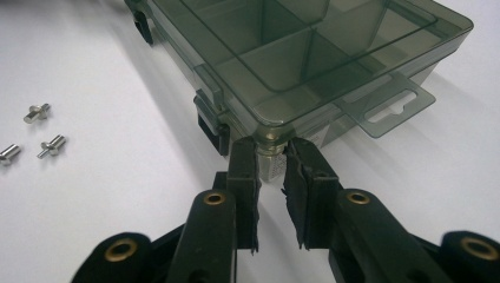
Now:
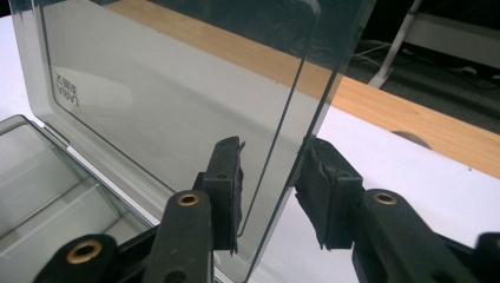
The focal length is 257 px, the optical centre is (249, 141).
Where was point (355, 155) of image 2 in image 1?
out of view
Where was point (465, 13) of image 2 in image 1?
out of view
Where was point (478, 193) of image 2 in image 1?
out of view
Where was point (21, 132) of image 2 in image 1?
out of view
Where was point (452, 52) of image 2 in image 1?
out of view
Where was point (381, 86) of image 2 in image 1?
out of view
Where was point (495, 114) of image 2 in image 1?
out of view
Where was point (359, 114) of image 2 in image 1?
out of view
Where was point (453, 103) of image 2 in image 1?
out of view
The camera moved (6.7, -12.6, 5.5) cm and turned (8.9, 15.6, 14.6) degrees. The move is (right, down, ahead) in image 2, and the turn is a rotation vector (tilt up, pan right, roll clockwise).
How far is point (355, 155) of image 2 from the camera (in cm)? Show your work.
Match in image 1: out of view, so can't triangulate
Depth by eye ≈ 23.0 cm
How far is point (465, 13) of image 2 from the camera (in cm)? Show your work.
Match in image 1: out of view, so can't triangulate
Depth by eye ≈ 144.6 cm
